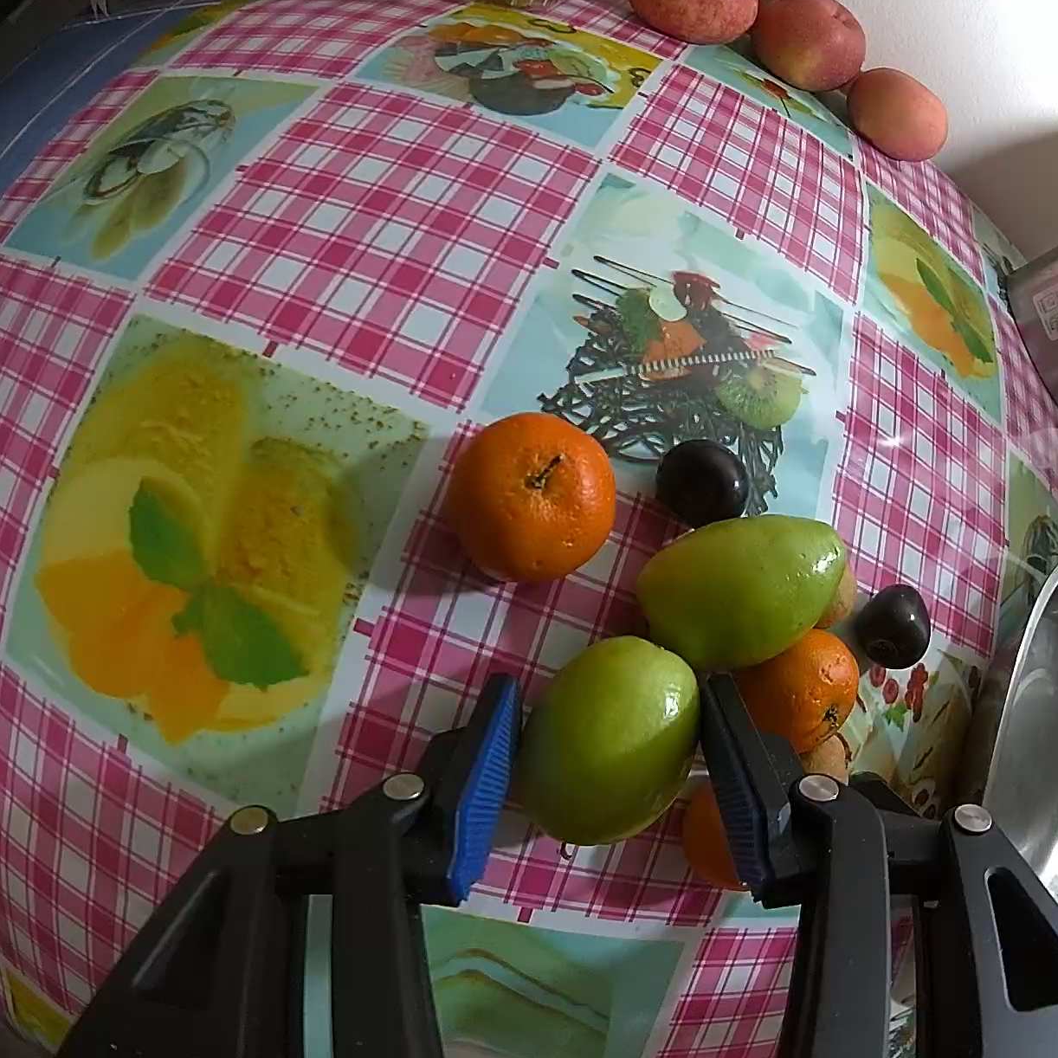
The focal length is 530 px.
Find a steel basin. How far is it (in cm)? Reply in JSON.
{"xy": [1016, 763], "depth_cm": 20.6}
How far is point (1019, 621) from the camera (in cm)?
21.5
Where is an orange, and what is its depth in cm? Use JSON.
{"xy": [530, 493], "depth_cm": 11.1}
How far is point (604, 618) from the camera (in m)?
0.146
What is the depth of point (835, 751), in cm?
14.5
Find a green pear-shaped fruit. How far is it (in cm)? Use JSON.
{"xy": [606, 751], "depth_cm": 9.8}
